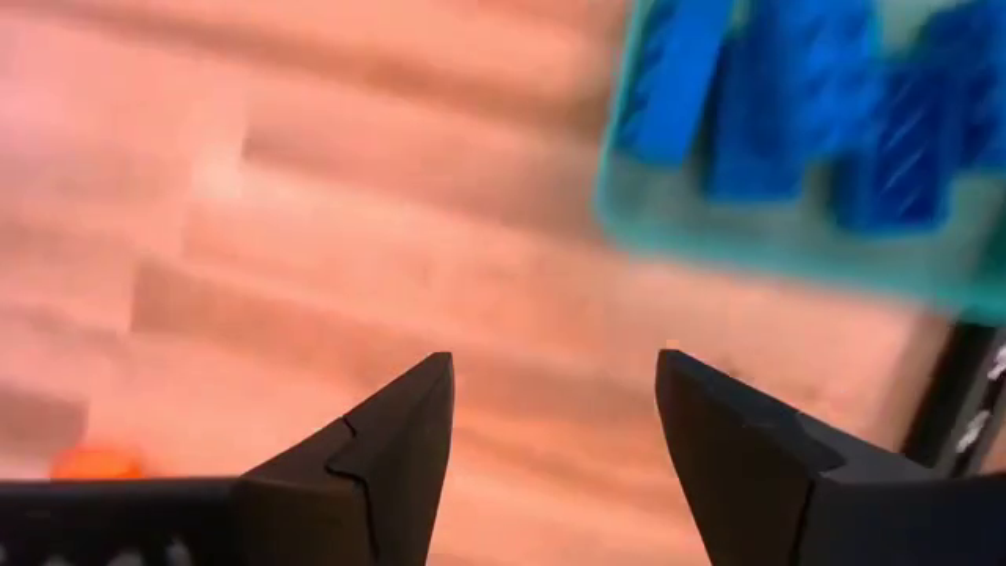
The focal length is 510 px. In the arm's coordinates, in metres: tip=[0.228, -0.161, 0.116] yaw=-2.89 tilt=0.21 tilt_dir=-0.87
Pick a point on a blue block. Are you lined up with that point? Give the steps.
Blue block: pixel (668, 46)
Where the gripper would land: (561, 275)
Gap right in the image ≈ 0.037 m
Gap up in the image ≈ 0.089 m
Image right, in the arm's axes = (cos(yaw), sin(yaw)) = (cos(-2.89), sin(-2.89)) = (-0.969, -0.249)
Image up, in the arm's axes = (-sin(yaw), cos(yaw)) = (0.249, -0.969)
Move = gap right * image right + gap up * image up = 0.037 * (-0.969, -0.249) + 0.089 * (0.249, -0.969) = (-0.014, -0.095) m
New position = tip + move = (0.228, -0.161) + (-0.014, -0.095) = (0.214, -0.256) m
Length of the move = sqrt((-0.014)^2 + (-0.095)^2) = 0.096 m
Lined up (within 0.02 m)? 0.096 >= 0.02, so no
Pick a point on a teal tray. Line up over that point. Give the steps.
Teal tray: pixel (940, 269)
Where the gripper would land: (561, 275)
Gap right in the image ≈ 0.171 m
Gap up in the image ≈ 0.003 m
Image right, in the arm's axes = (cos(yaw), sin(yaw)) = (cos(-2.89), sin(-2.89)) = (-0.969, -0.249)
Image up, in the arm's axes = (-sin(yaw), cos(yaw)) = (0.249, -0.969)
Move = gap right * image right + gap up * image up = 0.171 * (-0.969, -0.249) + 0.003 * (0.249, -0.969) = (-0.165, -0.045) m
New position = tip + move = (0.228, -0.161) + (-0.165, -0.045) = (0.063, -0.206) m
Length of the move = sqrt((-0.165)^2 + (-0.045)^2) = 0.171 m
Lined up to begin with (within 0.02 m)? 0.171 >= 0.02, so no
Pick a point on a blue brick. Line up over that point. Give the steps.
Blue brick: pixel (752, 175)
Where the gripper would land: (561, 275)
Gap right in the image ≈ 0.073 m
Gap up in the image ≈ 0.044 m
Image right, in the arm's axes = (cos(yaw), sin(yaw)) = (cos(-2.89), sin(-2.89)) = (-0.969, -0.249)
Image up, in the arm's axes = (-sin(yaw), cos(yaw)) = (0.249, -0.969)
Move = gap right * image right + gap up * image up = 0.073 * (-0.969, -0.249) + 0.044 * (0.249, -0.969) = (-0.060, -0.061) m
New position = tip + move = (0.228, -0.161) + (-0.060, -0.061) = (0.168, -0.222) m
Length of the move = sqrt((-0.060)^2 + (-0.061)^2) = 0.086 m
Lined up to begin with (within 0.02 m)? 0.086 >= 0.02, so no
